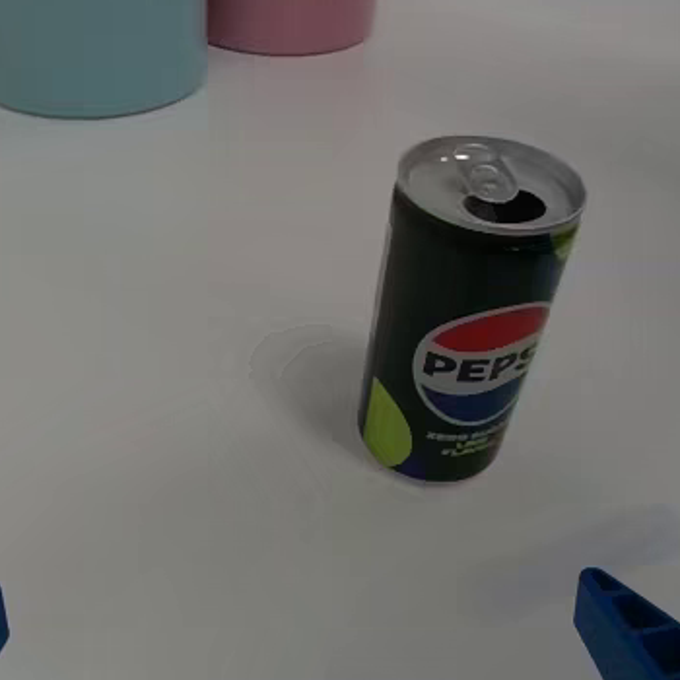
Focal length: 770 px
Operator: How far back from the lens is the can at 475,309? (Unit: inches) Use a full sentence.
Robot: From the viewpoint of this photo, the can at 475,309 is 8.3 inches away.
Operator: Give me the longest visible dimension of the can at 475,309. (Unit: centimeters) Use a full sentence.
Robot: End to end, the can at 475,309 spans about 11.3 centimeters.
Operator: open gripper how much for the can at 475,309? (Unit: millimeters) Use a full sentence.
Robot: The physical width of the can at 475,309 comes out to 49 millimeters.
